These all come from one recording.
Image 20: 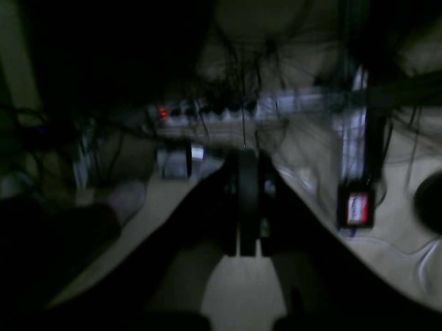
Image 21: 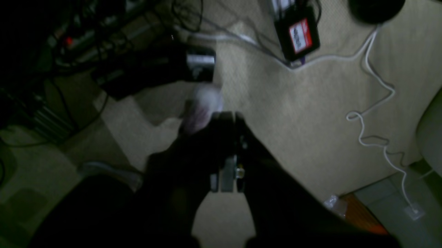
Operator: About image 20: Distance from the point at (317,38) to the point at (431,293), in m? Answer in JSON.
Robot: {"answer_m": 0.524}
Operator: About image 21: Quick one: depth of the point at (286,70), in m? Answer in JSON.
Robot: {"answer_m": 0.319}
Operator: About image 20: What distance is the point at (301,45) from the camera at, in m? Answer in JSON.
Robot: {"answer_m": 0.390}
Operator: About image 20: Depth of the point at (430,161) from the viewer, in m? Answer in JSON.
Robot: {"answer_m": 0.396}
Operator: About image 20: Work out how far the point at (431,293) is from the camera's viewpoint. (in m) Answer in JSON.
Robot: {"answer_m": 0.445}
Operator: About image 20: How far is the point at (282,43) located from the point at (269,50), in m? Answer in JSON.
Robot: {"answer_m": 0.023}
